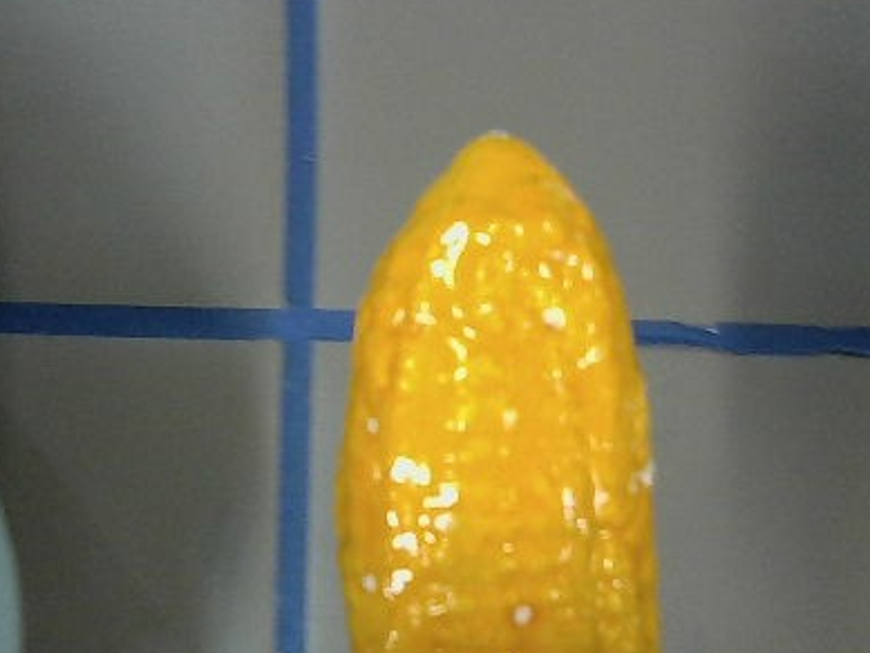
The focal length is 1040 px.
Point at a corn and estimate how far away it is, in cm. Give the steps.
Pixel: (493, 479)
Opposite edges: (338, 527), (651, 512)
Size in pixels = sqrt((651 - 338)**2 + (527 - 512)**2) = 313 px
Real size ~ 4.2 cm
Depth = focal length * real size / size in pixels = 1040 * 4.2 / 313 = 14.0 cm
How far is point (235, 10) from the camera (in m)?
0.322
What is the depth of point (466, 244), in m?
0.136
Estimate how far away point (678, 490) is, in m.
0.322
